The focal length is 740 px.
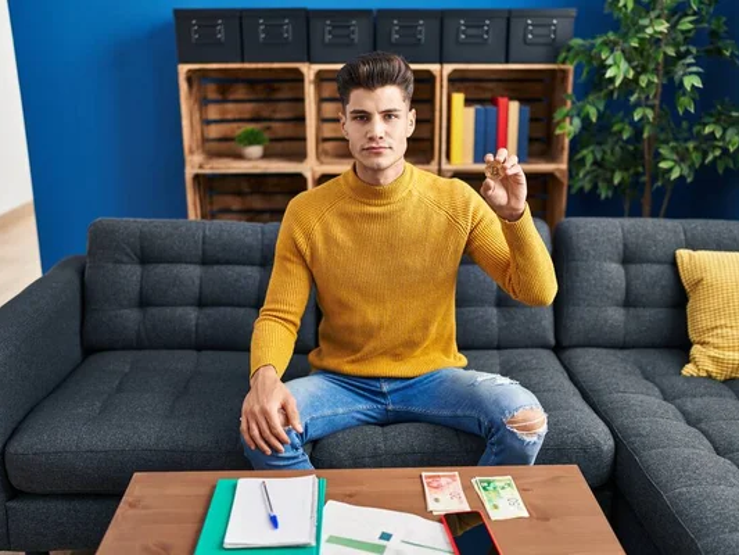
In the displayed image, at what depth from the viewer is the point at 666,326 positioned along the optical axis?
2111 mm

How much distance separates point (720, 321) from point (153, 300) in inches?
61.4

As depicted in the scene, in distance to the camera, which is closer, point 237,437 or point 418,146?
point 237,437

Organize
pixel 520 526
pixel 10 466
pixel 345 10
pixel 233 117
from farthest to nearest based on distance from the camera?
pixel 233 117 > pixel 345 10 > pixel 10 466 > pixel 520 526

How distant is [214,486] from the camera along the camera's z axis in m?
1.33

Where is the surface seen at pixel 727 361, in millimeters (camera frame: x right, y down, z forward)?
(924, 217, 1910)

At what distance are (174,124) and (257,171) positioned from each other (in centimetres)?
63

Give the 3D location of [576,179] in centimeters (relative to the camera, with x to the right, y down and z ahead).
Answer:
(84, -40, 303)

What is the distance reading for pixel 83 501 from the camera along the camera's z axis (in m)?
1.68

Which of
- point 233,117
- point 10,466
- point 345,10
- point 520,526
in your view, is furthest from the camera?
point 233,117

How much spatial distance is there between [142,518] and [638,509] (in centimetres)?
98

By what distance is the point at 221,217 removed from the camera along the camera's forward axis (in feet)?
11.7

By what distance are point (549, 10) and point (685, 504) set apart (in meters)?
2.12

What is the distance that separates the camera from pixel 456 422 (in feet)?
5.38

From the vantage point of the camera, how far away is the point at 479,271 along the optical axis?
2134 mm

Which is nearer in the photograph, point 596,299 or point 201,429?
point 201,429

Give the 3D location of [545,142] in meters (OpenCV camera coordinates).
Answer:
(0.81, -0.62, 3.39)

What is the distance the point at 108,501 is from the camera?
169cm

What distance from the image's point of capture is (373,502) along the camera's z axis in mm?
1274

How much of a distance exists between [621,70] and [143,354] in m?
1.84

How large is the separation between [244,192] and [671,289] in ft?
6.73

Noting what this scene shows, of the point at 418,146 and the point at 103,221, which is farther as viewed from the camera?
the point at 418,146

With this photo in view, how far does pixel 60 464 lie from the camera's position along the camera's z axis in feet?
5.31
